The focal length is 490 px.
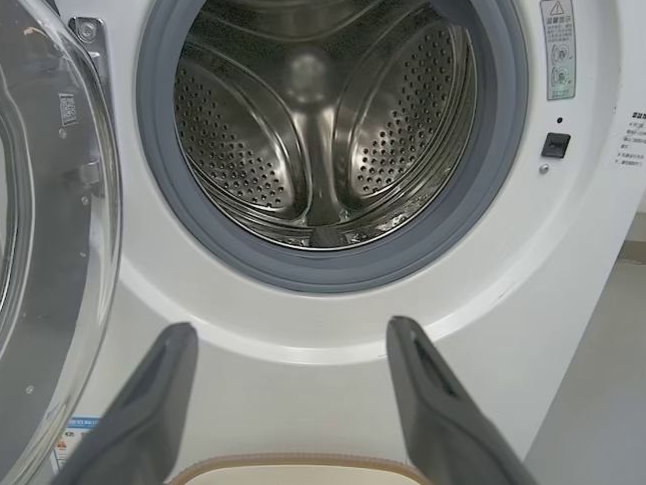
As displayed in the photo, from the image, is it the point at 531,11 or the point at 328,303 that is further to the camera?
the point at 328,303

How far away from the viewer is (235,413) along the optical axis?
51.8 cm

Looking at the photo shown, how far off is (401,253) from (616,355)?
0.663 metres

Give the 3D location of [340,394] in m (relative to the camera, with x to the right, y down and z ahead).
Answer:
(0.018, 0.159, 0.522)

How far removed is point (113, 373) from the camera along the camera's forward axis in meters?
0.473

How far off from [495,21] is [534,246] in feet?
0.676

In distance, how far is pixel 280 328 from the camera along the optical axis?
1.623 feet

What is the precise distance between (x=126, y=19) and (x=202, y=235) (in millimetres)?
174

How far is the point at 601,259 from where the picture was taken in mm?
475

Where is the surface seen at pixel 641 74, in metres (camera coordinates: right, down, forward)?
(0.252, -0.133, 0.398)

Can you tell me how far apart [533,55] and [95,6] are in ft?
1.082

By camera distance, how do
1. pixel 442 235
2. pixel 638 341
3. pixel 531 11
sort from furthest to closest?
pixel 638 341 → pixel 442 235 → pixel 531 11

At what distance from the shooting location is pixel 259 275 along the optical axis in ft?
1.499

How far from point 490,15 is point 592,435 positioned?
63.6 centimetres

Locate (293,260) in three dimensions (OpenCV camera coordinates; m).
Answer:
(-0.029, 0.017, 0.469)

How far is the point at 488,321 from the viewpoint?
19.50 inches

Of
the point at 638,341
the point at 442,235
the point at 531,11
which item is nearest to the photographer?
the point at 531,11

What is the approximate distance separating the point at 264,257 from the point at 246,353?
0.336 ft

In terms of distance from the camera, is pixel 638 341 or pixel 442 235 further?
pixel 638 341

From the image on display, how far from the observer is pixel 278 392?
51.1 centimetres

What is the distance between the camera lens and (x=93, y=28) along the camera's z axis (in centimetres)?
33.7

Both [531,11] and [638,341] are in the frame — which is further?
[638,341]

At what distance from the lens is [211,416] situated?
0.517m
